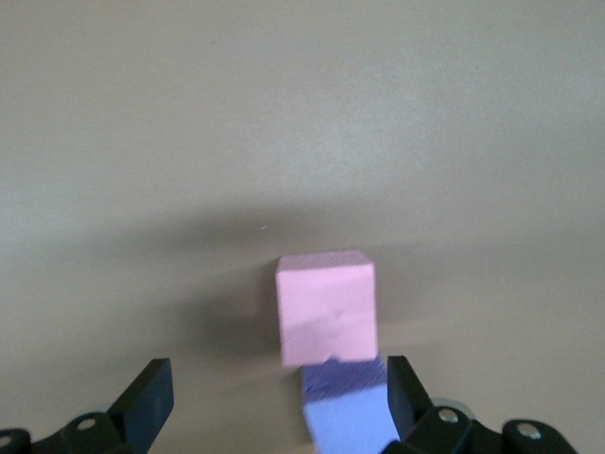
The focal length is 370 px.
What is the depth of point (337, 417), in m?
0.23
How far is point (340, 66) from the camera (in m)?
0.26
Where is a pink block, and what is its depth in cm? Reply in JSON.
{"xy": [326, 288], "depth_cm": 22.4}
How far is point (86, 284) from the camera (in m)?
0.28
